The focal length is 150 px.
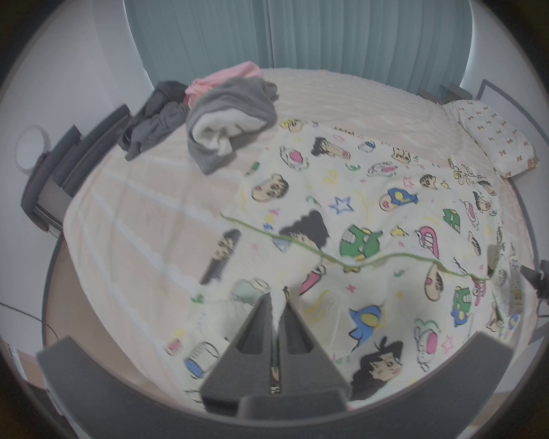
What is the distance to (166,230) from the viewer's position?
0.171 meters

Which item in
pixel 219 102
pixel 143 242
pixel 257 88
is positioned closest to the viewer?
pixel 143 242

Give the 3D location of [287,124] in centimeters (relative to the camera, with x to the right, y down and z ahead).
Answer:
(2.6, -17.8, 24.7)

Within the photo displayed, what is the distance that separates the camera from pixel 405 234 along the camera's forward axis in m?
0.132

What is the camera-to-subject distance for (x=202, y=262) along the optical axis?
14.6cm

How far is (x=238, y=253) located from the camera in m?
0.146

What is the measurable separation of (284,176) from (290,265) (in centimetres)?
11.7

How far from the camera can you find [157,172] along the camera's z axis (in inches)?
9.59

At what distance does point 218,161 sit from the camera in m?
0.214

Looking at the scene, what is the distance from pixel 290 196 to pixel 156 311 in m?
0.203

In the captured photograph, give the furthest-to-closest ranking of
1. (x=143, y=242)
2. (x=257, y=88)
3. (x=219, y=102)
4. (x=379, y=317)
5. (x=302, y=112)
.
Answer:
(x=302, y=112) → (x=257, y=88) → (x=219, y=102) → (x=143, y=242) → (x=379, y=317)

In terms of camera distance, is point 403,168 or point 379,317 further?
point 403,168

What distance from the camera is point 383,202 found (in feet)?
0.500

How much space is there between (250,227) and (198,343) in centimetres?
12.4

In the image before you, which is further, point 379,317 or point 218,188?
point 218,188

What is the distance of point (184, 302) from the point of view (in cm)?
12.5

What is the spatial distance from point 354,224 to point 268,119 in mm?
252

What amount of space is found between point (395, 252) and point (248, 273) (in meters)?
0.149

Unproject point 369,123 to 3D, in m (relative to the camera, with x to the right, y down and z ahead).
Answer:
(0.215, -0.218, 0.263)

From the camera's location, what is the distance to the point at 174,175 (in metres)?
0.229

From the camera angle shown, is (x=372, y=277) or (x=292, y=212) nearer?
(x=372, y=277)

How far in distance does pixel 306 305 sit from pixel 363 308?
0.176 ft

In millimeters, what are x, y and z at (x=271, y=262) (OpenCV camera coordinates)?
(-2, 41, 139)
